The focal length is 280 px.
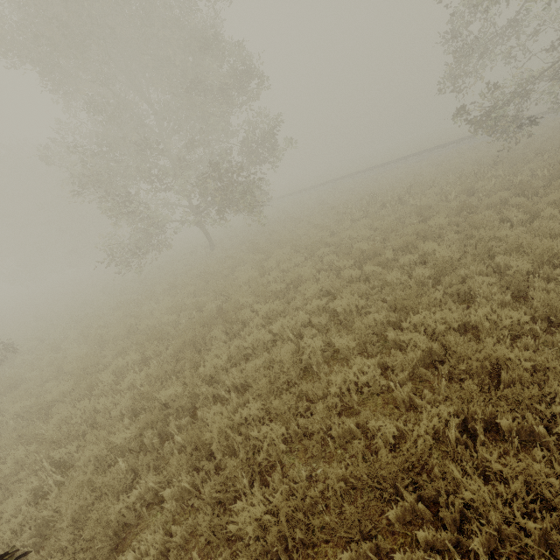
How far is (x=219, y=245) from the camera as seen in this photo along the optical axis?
68.4 feet

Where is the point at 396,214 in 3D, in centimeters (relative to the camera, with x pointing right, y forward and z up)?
(516, 1236, 288)

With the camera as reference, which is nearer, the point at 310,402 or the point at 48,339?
the point at 310,402

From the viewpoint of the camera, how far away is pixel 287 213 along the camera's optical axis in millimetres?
23812

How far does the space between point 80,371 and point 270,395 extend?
634 cm

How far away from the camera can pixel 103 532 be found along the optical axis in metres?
3.74

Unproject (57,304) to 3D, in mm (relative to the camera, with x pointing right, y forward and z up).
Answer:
(-17136, 21547, -1852)

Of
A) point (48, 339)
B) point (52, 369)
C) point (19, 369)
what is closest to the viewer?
point (52, 369)

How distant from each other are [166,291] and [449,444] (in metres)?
13.4

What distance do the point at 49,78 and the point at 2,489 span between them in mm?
17081

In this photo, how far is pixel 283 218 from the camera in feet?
75.6

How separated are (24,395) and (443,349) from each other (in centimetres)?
1103

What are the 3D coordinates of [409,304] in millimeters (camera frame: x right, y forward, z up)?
(2591, 5621, -483)

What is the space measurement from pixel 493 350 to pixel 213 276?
1140cm

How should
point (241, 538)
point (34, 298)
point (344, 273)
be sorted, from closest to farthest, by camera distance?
point (241, 538)
point (344, 273)
point (34, 298)

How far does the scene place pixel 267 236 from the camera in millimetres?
18641

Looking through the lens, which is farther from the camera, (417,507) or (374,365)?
(374,365)

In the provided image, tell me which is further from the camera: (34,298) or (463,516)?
(34,298)

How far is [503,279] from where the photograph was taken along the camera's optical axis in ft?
20.6

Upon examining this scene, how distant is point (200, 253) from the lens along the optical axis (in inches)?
810

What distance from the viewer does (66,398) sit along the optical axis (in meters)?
7.34

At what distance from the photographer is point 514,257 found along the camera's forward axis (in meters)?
6.28
